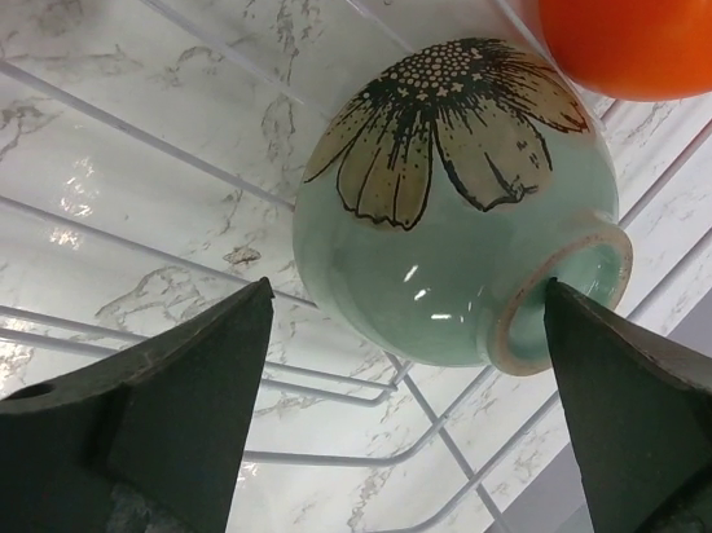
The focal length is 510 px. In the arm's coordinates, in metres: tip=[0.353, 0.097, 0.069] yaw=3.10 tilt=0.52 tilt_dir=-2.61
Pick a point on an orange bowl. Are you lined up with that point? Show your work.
Orange bowl: at (666, 5)
Where the gripper would land: (405, 294)
Offset right in the picture ≈ 0.078 m
Offset up in the picture ≈ 0.073 m
Picture right, in the arm's axes = (cos(yaw), sin(yaw)) = (cos(3.10), sin(3.10)) = (-0.999, 0.042)
Picture up, in the arm's axes = (-sin(yaw), cos(yaw)) = (-0.042, -0.999)
Move = offset right × picture right + offset up × picture up = 0.078 × (-0.999, 0.042) + 0.073 × (-0.042, -0.999) = (-0.081, -0.070) m
New position = tip + move = (0.353, 0.097) + (-0.081, -0.070) = (0.272, 0.027) m
Length of the move = √((-0.081)² + (-0.070)²) = 0.107 m
Lined up (within 0.02 m)? 0.107 ≥ 0.02, so no
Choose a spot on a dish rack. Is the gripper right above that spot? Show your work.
Dish rack: at (401, 380)
Where the gripper would land: (405, 294)
Offset right in the picture ≈ 0.026 m
Offset up in the picture ≈ -0.127 m
Picture right, in the arm's axes = (cos(yaw), sin(yaw)) = (cos(3.10), sin(3.10)) = (-0.999, 0.042)
Picture up, in the arm's axes = (-sin(yaw), cos(yaw)) = (-0.042, -0.999)
Move = offset right × picture right + offset up × picture up = 0.026 × (-0.999, 0.042) + (-0.127) × (-0.042, -0.999) = (-0.021, 0.128) m
New position = tip + move = (0.353, 0.097) + (-0.021, 0.128) = (0.332, 0.225) m
Length of the move = √((-0.021)² + 0.128²) = 0.130 m
Lined up (within 0.02 m)? 0.130 ≥ 0.02, so no
